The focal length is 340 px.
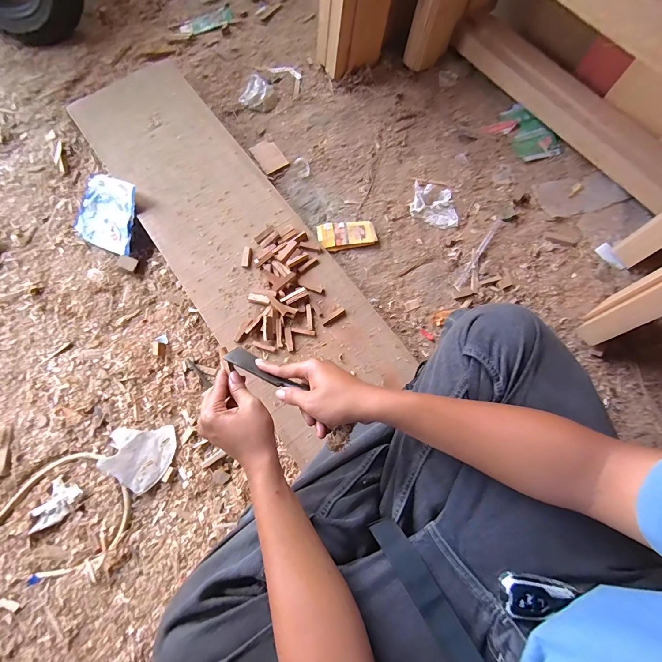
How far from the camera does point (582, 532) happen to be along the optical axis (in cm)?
37.7

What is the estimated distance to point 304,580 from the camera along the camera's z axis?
34.8 centimetres

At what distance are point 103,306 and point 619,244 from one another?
1115 mm

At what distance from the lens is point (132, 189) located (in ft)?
2.398

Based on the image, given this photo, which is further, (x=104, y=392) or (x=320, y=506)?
(x=104, y=392)

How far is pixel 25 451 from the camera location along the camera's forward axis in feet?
2.120

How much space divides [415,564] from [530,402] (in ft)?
0.740

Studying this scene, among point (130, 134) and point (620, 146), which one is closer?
point (620, 146)

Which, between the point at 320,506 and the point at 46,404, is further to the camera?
the point at 46,404

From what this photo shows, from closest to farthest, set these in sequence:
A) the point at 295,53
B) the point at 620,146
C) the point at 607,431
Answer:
the point at 607,431 → the point at 620,146 → the point at 295,53

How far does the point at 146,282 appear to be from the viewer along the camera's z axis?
0.752m

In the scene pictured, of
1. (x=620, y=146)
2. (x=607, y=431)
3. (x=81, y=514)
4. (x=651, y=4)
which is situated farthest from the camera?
(x=620, y=146)

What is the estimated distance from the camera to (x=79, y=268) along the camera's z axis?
30.61 inches

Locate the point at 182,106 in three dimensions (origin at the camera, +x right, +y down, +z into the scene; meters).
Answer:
(-0.347, -0.525, 0.797)

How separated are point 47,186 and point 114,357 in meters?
0.496

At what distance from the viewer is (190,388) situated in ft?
2.196

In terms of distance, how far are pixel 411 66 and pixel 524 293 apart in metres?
0.634

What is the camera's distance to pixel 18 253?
30.78 inches

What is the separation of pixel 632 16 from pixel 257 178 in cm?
65.1

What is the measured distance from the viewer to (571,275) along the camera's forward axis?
0.714m

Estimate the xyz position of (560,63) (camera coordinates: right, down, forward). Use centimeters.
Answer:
(54.2, -63.2, 80.6)

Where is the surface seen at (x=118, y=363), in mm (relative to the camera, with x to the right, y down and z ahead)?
(-434, 67, 696)

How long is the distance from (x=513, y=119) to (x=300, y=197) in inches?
21.55
